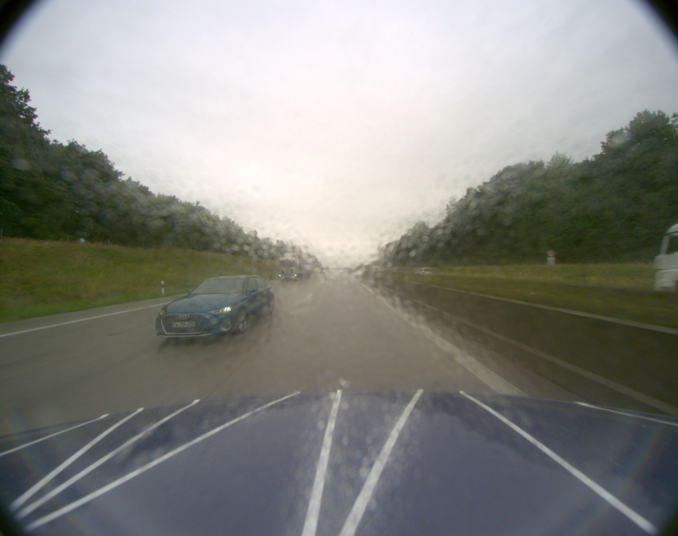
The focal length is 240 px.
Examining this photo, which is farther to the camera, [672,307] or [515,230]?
[515,230]

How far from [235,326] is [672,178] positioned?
55.9 meters

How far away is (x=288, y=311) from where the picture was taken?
372 inches

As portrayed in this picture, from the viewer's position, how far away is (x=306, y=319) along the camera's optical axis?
7.90m

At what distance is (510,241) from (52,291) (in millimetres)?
72792

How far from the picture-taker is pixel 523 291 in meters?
6.44

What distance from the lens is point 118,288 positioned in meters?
16.8

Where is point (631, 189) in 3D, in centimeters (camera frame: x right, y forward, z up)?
(4736, 3876, 1322)

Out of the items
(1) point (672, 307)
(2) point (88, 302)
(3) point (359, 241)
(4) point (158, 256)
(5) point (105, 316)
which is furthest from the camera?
(4) point (158, 256)

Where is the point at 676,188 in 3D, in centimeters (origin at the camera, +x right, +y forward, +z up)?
(4266, 3025, 1045)

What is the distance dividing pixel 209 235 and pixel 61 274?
51920mm

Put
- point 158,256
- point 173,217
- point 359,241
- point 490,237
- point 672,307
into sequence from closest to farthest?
point 672,307, point 359,241, point 158,256, point 173,217, point 490,237

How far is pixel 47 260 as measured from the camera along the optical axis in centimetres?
1670

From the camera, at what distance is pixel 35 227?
939 inches

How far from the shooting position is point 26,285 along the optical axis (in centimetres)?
1313

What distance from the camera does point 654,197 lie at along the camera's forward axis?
102ft

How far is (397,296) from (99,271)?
896 inches

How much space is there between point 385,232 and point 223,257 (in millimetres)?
33212

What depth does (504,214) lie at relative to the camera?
55.5 meters

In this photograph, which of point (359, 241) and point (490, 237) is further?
point (490, 237)

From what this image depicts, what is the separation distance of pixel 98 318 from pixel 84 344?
15.0 ft

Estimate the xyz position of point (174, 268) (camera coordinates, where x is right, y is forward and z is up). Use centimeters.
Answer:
(-1962, 2812, 31)

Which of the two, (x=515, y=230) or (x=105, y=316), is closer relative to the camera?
(x=105, y=316)
